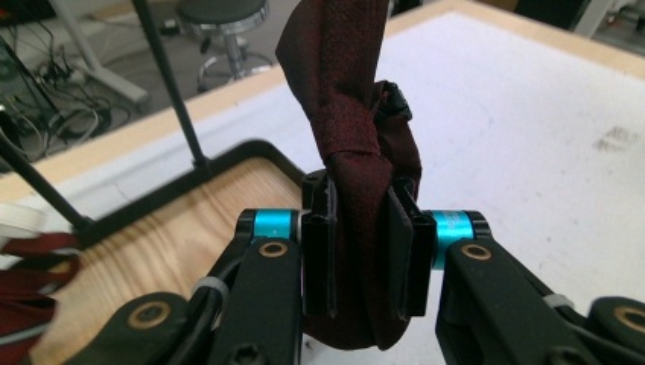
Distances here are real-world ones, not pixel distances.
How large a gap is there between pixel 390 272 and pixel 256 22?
118.7 cm

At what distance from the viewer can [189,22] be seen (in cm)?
105.6

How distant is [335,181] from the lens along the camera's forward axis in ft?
0.278

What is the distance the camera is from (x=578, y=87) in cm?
38.5

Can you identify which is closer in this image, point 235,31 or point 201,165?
point 201,165

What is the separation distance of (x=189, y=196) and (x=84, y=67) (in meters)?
1.718

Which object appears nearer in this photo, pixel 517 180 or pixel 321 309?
pixel 321 309

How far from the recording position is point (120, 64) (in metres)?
1.680

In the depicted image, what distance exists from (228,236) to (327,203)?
0.174m

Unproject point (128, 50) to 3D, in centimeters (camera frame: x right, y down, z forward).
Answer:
(-105.0, -71.0, 177.9)

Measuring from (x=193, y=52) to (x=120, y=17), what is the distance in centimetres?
75.0

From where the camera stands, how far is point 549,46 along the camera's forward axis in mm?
457

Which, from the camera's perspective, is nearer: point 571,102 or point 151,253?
point 151,253

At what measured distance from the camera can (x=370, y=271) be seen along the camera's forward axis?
0.087 meters

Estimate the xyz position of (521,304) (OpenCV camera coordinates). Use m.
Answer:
(0.032, 0.020, 0.052)

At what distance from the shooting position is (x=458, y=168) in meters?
0.298

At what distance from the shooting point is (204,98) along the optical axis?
0.399 meters
